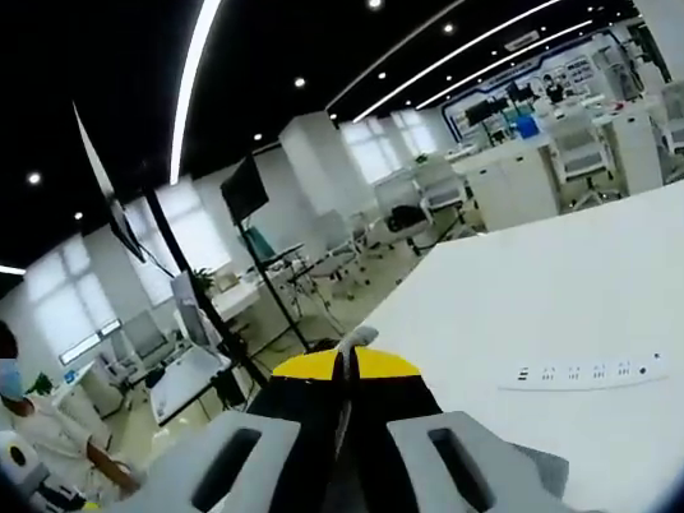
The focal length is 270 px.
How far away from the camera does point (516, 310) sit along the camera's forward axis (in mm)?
457

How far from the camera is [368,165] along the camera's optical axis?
489.6cm

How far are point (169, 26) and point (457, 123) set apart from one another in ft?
17.520

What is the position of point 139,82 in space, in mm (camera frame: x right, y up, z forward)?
(-2007, 1642, 1672)

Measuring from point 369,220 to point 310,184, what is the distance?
4.840 ft

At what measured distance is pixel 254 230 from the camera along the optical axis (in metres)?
1.741

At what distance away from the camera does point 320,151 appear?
426.1 centimetres

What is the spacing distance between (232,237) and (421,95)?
470.3 cm

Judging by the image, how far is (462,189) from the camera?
7.999 feet

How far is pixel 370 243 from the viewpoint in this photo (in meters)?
3.837

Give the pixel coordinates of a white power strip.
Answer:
[579, 374]

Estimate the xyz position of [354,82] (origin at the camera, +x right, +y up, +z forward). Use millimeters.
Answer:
(204, 2752, 3661)

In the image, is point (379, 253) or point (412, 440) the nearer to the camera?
point (412, 440)

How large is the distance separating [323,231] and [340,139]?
202.3cm

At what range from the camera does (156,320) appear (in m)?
3.592

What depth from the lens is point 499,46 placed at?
368.9 centimetres

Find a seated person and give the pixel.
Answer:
(31, 430)

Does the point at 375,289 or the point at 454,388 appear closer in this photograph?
the point at 454,388

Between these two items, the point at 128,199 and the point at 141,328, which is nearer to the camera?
the point at 141,328
